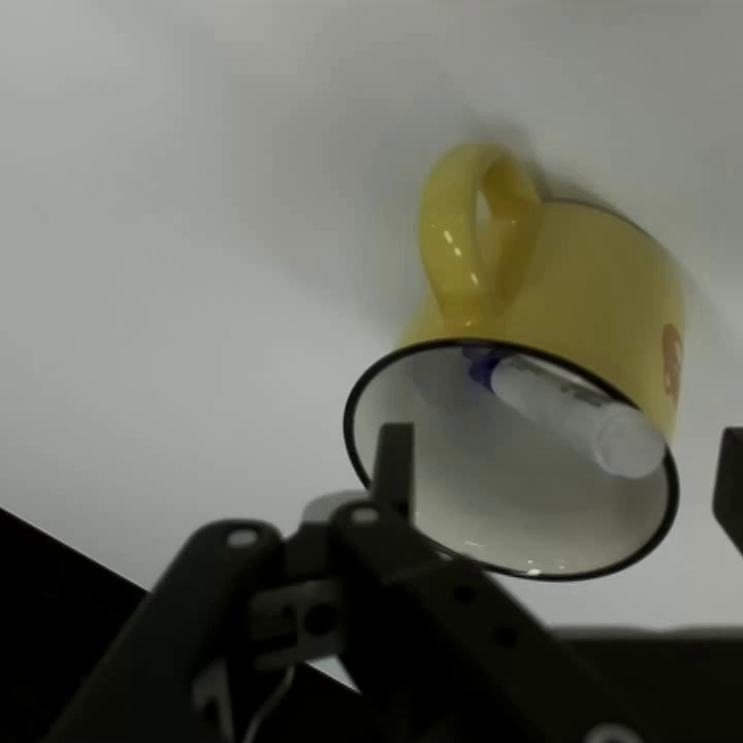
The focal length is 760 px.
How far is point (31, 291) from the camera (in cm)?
37.4
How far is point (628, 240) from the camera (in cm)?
23.6
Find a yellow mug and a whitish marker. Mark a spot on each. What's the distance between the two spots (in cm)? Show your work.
Yellow mug: at (593, 279), depth ≈ 21.1 cm
Whitish marker: at (559, 406), depth ≈ 19.3 cm
Gap across the image ≈ 3.7 cm
Depth gap = 21.1 - 19.3 = 1.8 cm
Straight-line distance = sqrt(gap across the image^2 + depth gap^2) = sqrt(3.7^2 + 1.8^2) = 4.1 cm
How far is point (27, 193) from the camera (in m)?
0.33
